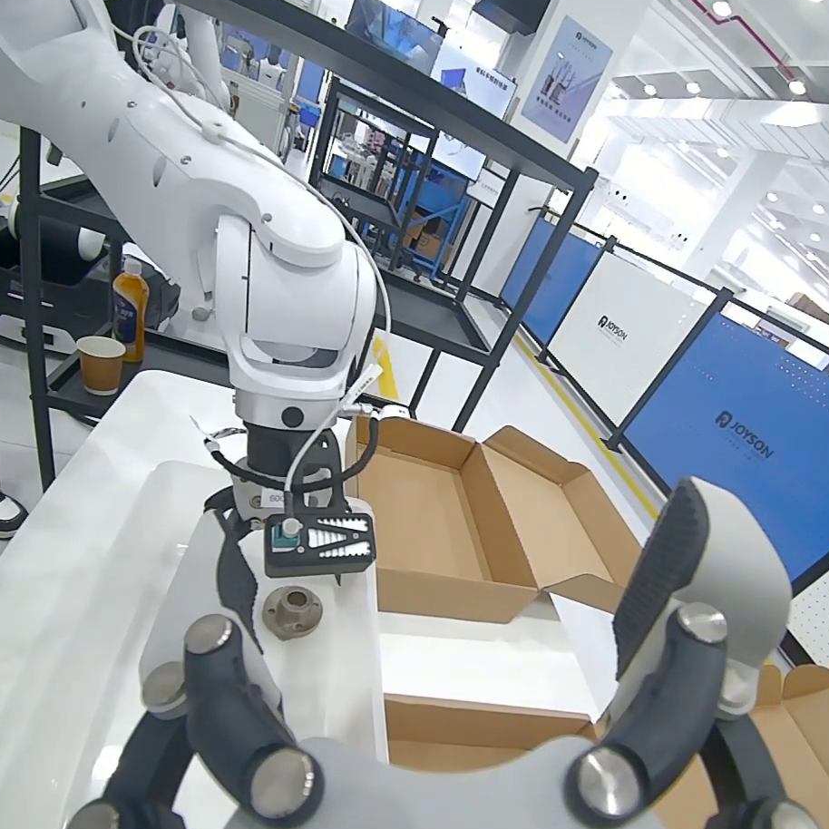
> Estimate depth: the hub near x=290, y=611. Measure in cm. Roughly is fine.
Along the camera's viewing axis, the hub near x=290, y=611 is 39 centimetres out.
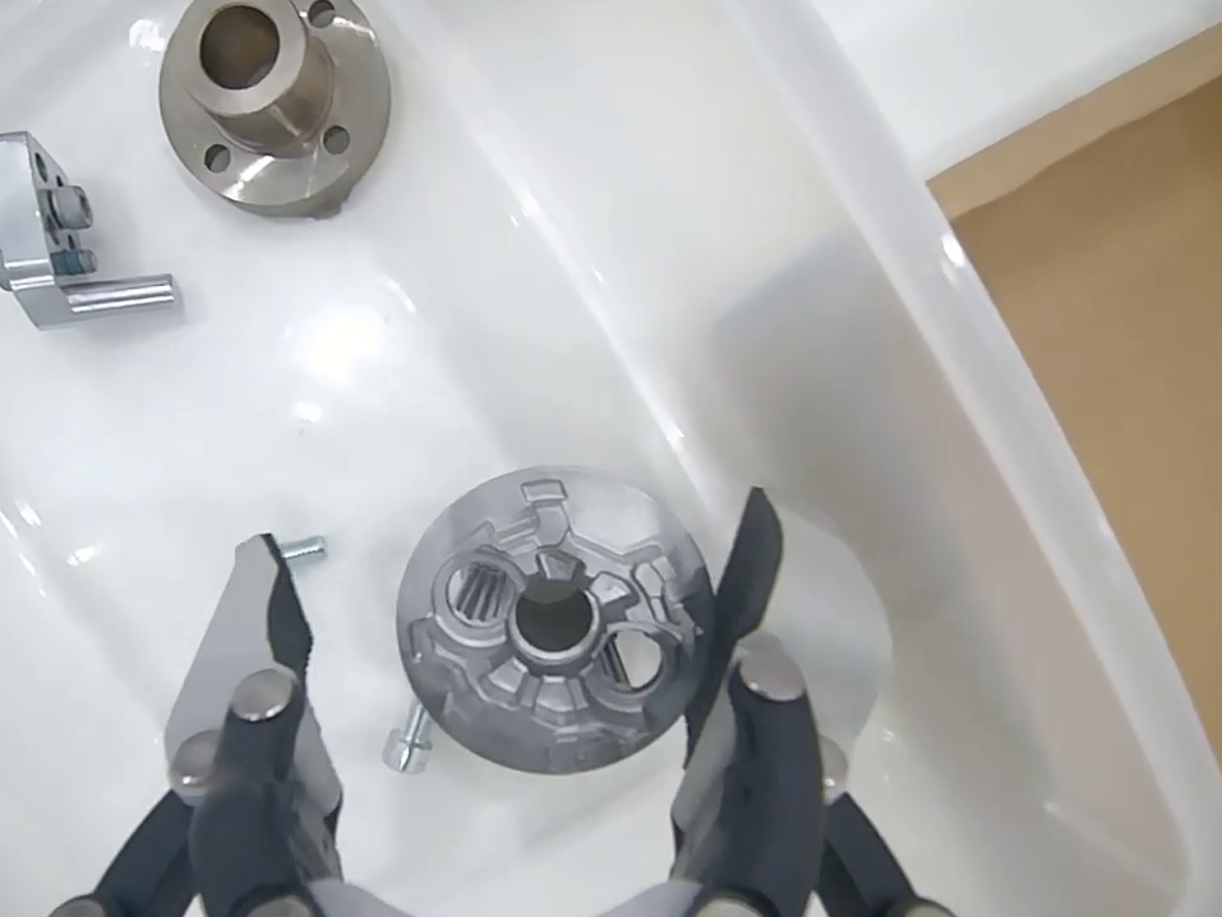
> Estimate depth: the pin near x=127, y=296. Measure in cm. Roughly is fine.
Along the camera's viewing axis, the pin near x=127, y=296 is 15 centimetres out.
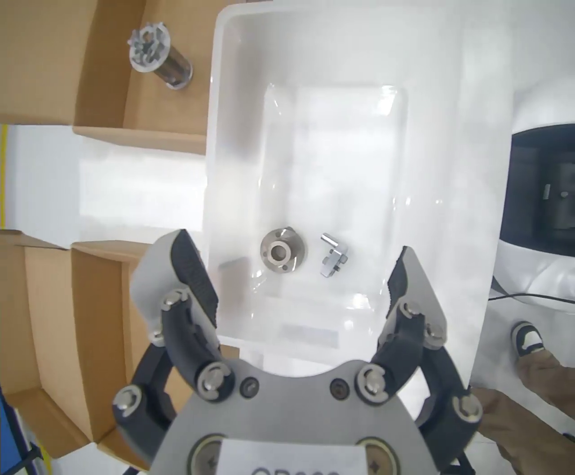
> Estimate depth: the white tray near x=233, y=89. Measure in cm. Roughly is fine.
Along the camera's viewing axis, the white tray near x=233, y=89 is 20 centimetres out.
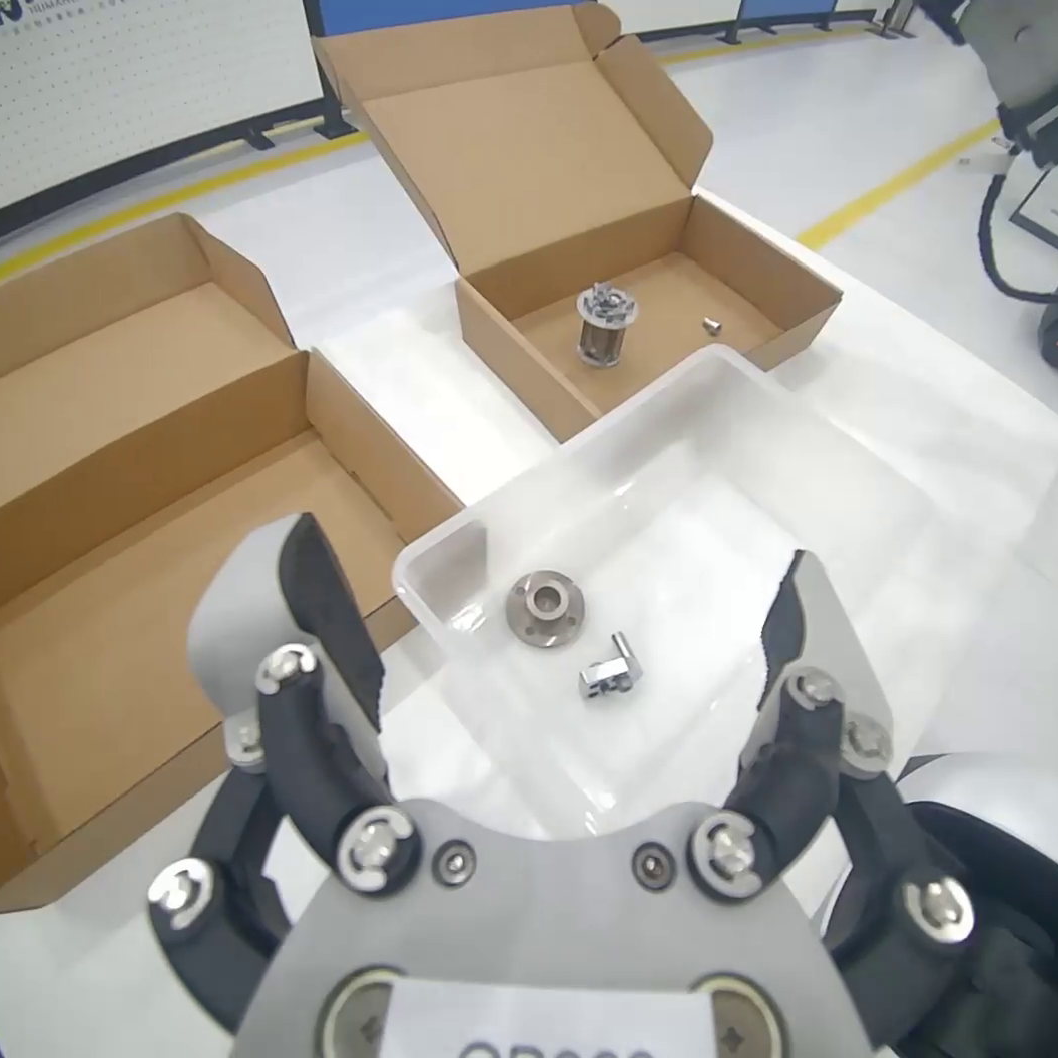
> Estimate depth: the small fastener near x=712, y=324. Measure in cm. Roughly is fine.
Along the camera's viewing axis, the small fastener near x=712, y=324 is 50 centimetres out.
